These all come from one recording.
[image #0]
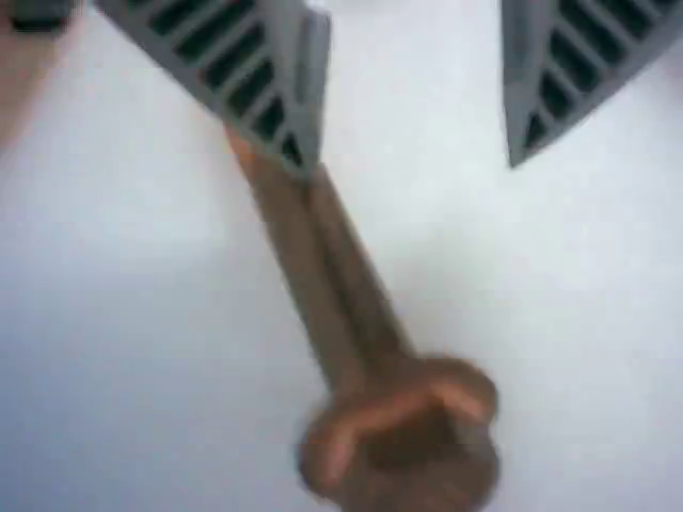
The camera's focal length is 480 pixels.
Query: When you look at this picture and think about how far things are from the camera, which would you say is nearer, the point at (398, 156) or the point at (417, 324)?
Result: The point at (398, 156) is closest.
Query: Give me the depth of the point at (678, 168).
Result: It's roughly 14.9 centimeters from the lens.
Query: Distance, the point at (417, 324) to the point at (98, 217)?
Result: 11.4 centimeters
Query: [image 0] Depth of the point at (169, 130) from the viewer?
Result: 14.3 centimeters.
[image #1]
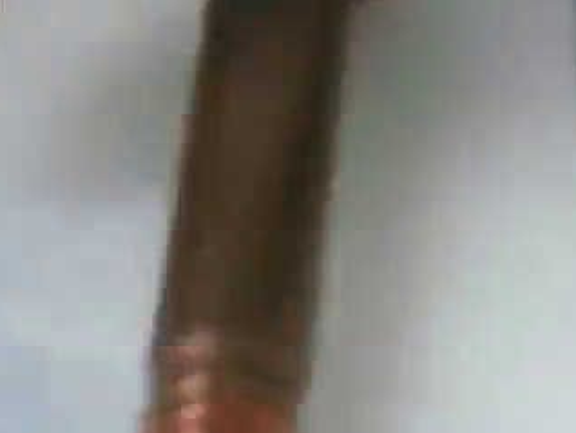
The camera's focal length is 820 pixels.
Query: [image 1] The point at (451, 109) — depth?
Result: That's 13.4 centimeters.
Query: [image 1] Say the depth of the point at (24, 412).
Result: Roughly 15.1 centimeters.
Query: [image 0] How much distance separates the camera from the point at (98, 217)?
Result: The camera is 15.5 centimeters from the point at (98, 217).
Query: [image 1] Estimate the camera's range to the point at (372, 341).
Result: Approximately 15.1 centimeters.
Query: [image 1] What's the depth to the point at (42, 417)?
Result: I'd estimate 15.2 centimeters.
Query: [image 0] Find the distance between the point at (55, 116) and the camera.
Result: Somewhere near 14.1 centimeters.
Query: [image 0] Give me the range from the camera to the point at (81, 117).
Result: Depth: 14.1 centimeters.
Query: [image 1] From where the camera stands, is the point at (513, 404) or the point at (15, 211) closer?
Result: The point at (15, 211) is closer to the camera.
